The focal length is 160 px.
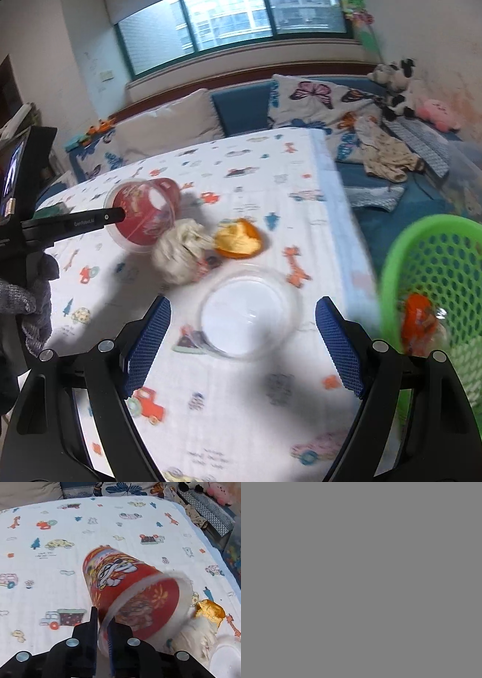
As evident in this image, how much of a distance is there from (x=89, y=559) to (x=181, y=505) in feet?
1.29

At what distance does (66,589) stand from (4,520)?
0.27 m

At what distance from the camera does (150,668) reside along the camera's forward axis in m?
0.06

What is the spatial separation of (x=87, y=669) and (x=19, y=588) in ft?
0.61

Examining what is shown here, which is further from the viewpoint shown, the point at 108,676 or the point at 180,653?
the point at 108,676

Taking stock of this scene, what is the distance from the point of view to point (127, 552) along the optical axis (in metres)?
0.27

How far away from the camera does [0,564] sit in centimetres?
21.3

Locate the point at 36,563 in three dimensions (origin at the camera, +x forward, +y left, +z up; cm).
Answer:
(22.7, 13.1, 2.5)

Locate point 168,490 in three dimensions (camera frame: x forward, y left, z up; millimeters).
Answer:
(921, -342, 588)

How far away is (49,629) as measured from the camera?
0.17 m

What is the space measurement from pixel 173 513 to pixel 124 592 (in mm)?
364

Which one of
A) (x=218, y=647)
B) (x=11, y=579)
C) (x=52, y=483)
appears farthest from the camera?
(x=52, y=483)

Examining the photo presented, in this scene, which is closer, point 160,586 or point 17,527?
point 160,586

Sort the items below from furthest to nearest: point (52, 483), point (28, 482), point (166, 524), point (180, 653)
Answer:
point (52, 483), point (28, 482), point (166, 524), point (180, 653)

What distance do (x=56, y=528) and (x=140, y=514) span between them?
19.8 cm

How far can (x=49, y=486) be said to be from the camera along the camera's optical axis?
77.3 cm

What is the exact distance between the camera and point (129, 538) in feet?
0.96

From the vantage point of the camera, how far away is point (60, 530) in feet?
0.93

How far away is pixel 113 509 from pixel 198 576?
0.788 ft

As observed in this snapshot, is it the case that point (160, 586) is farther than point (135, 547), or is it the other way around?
point (135, 547)

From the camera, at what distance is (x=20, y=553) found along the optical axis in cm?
23.4

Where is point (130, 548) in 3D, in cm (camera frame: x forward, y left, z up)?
(27.6, -1.8, 5.6)

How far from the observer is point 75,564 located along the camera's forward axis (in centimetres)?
23.6
